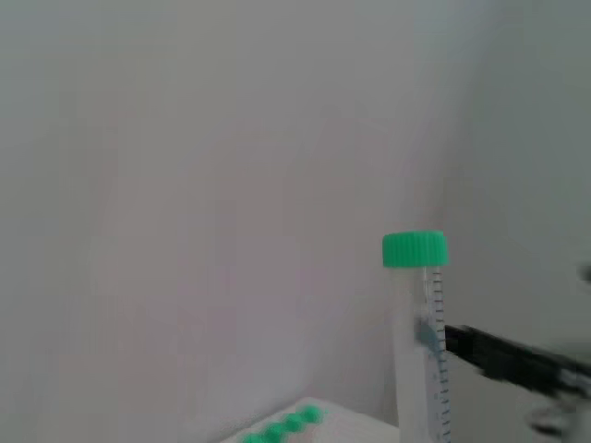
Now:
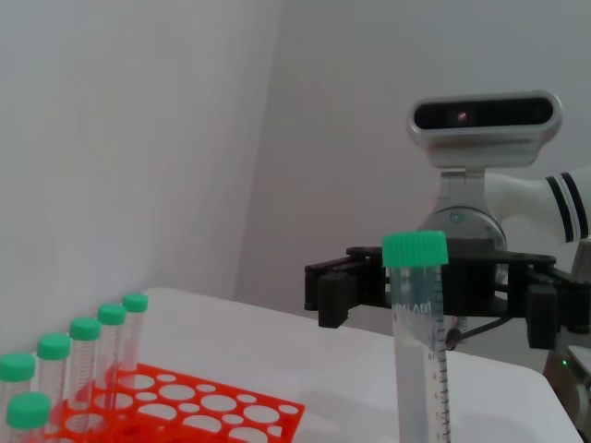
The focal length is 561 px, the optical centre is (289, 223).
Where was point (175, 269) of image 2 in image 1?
[334, 384]
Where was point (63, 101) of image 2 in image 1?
[270, 236]
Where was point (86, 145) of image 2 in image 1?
[281, 270]
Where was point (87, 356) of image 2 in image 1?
out of view
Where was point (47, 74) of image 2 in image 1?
[263, 216]
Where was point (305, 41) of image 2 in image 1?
[469, 181]
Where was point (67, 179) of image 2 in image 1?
[264, 298]
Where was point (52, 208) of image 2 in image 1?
[250, 321]
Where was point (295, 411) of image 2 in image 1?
out of view
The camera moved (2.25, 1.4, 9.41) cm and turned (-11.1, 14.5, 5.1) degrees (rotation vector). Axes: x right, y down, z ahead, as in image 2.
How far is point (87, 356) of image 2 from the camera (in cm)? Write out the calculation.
Match in image 1: out of view, so can't triangulate
Estimated depth ≈ 40.1 cm
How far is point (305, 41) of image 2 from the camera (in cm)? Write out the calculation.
Match in image 1: (469, 181)
Lens distortion: small
Without the rotation = (469, 181) rotated by (11.1, -14.5, -5.1) degrees = (315, 63)
Parallax in y = 63 − 41 = 22 px
Pixels from centre = 63 − 223 = -160 px
Depth = (focal length × move down − pixels from centre × move ahead) / parallax = (561 × 1.4 − (-160) × 9.41) / 22 = (785.4 − (-1505.6)) / 22 = 2291 / 22 = 104.1 cm
